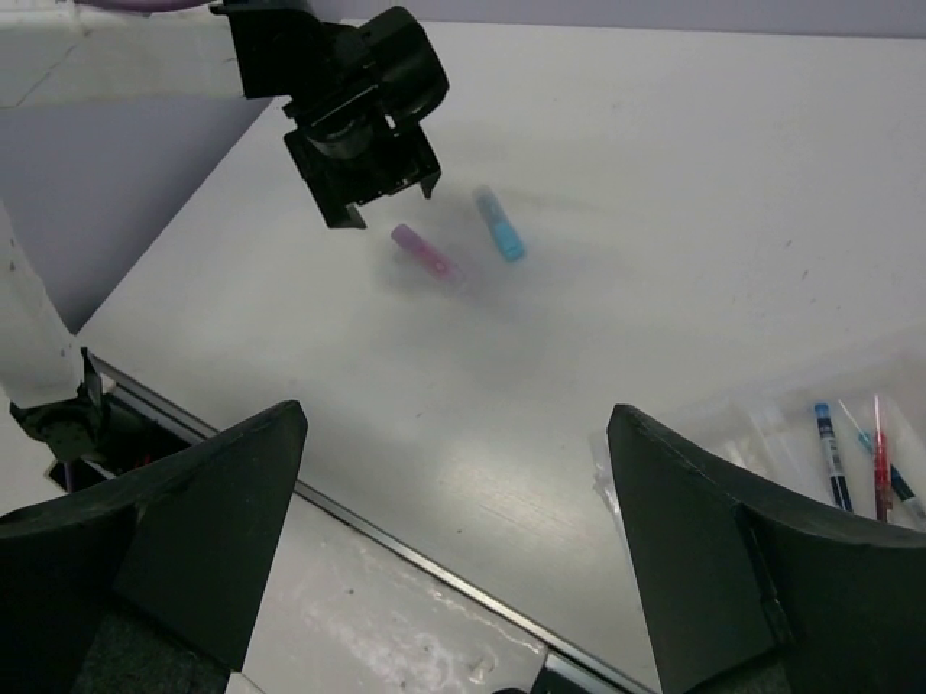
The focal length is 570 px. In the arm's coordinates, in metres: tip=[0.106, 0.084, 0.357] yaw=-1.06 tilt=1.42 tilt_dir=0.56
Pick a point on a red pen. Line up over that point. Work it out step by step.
Red pen: pixel (883, 463)
Spot straight below the gripper: (613, 589)
Error right in the image ≈ 0.200 m
Error up in the image ≈ 0.073 m
Image right, in the arm's axes = (cos(yaw), sin(yaw)) = (cos(-1.06), sin(-1.06)) = (0.489, -0.872)
Image up, in the arm's axes = (-sin(yaw), cos(yaw)) = (0.872, 0.489)
Move = error right × image right + error up × image up = 0.200 × (0.489, -0.872) + 0.073 × (0.872, 0.489) = (0.161, -0.139) m
Target = tip + move = (0.106, 0.084) + (0.161, -0.139) = (0.267, -0.055) m
Distance to move = √(0.161² + (-0.139)²) = 0.213 m
Lined up before moving (within 0.02 m)? 0.213 ≥ 0.02, so no
